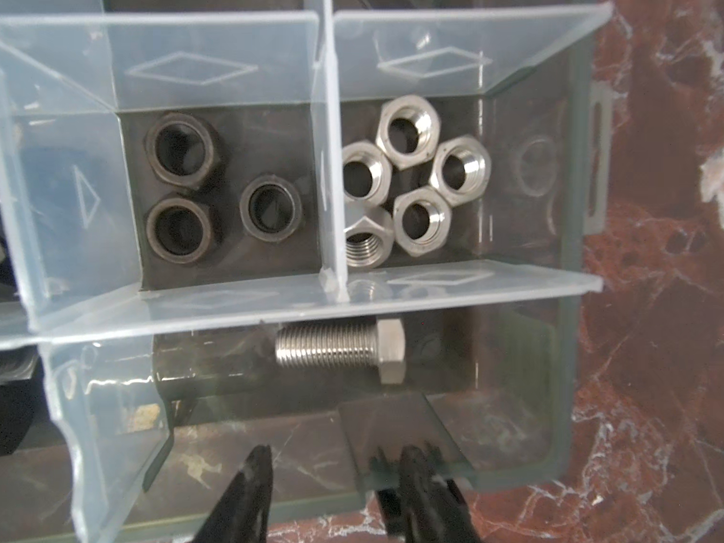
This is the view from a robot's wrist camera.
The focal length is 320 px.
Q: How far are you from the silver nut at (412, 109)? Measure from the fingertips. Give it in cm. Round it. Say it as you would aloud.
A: twelve centimetres
